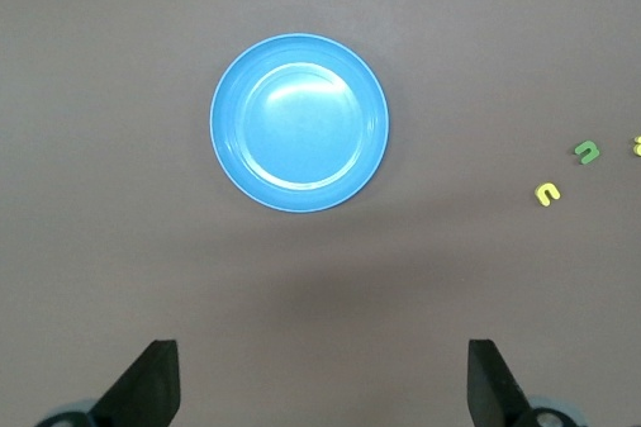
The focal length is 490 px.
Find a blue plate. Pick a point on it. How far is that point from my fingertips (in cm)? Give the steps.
Where the fingertips would meet: pixel (325, 350), depth ≈ 16.4 cm
Blue plate: pixel (299, 112), depth ≈ 55.7 cm
Forward = object depth - fingertip depth = 55.7 - 16.4 = 39.3 cm
Right of the fingertips ≈ -5.4 cm
Down from the fingertips ≈ -12.2 cm
Total distance = sqrt(forward^2 + right^2 + down^2) = sqrt(39.3^2 + (-5.4)^2 + (-12.2)^2) = 41.5 cm
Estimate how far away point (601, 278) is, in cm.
59.5
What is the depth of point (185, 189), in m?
0.570
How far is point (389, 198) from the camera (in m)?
0.578
